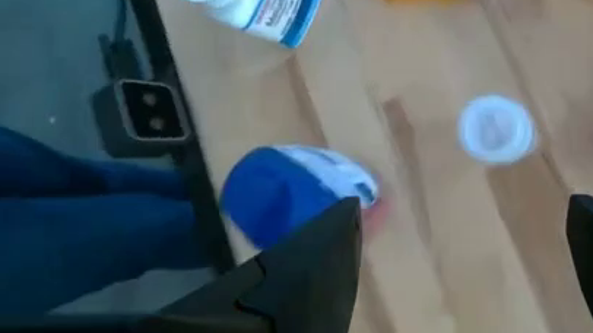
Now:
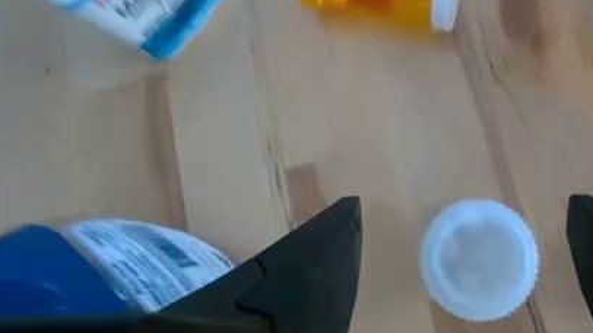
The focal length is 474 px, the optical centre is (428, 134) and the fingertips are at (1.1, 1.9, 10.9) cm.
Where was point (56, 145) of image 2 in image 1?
[243, 110]
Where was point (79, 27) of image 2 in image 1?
[246, 36]
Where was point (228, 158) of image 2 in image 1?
[344, 101]
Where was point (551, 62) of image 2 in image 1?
out of view
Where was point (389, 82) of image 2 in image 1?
[436, 34]
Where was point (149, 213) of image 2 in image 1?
[304, 140]
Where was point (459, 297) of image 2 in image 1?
[484, 151]
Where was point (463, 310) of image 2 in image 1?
[488, 158]
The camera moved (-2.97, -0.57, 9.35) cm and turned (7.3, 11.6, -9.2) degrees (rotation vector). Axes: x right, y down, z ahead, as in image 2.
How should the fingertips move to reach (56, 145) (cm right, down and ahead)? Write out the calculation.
Match in image 1: (243, 110)
Lens distortion: small
Without the rotation = (243, 110) rotated by (-7.3, -11.6, 9.2) degrees = (124, 130)
Disparity in x = 124 - 56 = 68 px
Pixels from centre = 124 - 428 = -304 px
Depth = (focal length * move right - pixels from centre * move ahead) / disparity = (474 * (-2.97) - (-304) * 9.35) / 68 = (-1407.78 - (-2842.4)) / 68 = 1434.62 / 68 = 21.1 cm
Right of the camera ≈ -16.9 cm
Down from the camera ≈ 0.5 cm
Offset = (right, down, depth) - fingertips = (-16.9, 0.5, 21.1) - (1.1, 1.9, 10.9) = (-18.0, -1.4, 10.2) cm
Between the fingers? no
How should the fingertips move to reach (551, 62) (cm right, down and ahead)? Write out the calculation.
Match in image 1: out of view, so can't triangulate
Estimated depth ≈ 18.8 cm
Right of the camera = (x - centre x) * depth / focal length = (551 - 428) * 18.8 / 474 = 4.9 cm
Down from the camera = (y - centre y) * depth / focal length = (62 - 134) * 18.8 / 474 = -2.9 cm
Offset = (right, down, depth) - fingertips = (4.9, -2.9, 18.8) - (1.1, 1.9, 10.9) = (3.8, -4.8, 7.9) cm
Between the fingers? no
